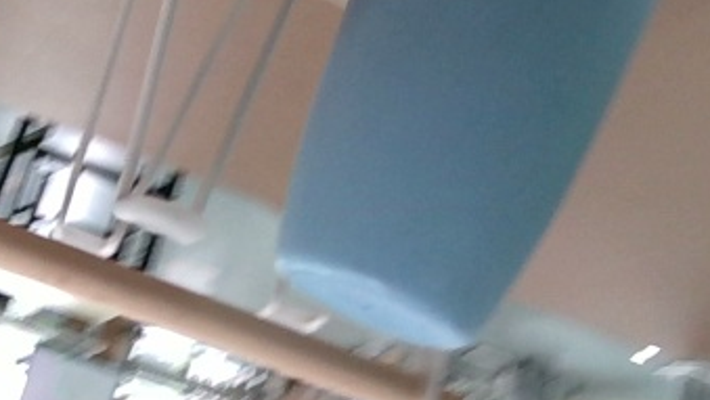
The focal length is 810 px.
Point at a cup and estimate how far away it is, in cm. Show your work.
Position in the image: (470, 105)
Opposite edges: (334, 45), (583, 156)
Apparent size = √((583 - 334)² + (156 - 45)²) = 273 px
Real size ≈ 6.7 cm
Distance from the camera = focal length × real size / apparent size = 810 × 6.7 / 273 = 19.9 cm
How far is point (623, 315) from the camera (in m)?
0.696
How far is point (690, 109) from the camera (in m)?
0.358
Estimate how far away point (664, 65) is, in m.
0.334
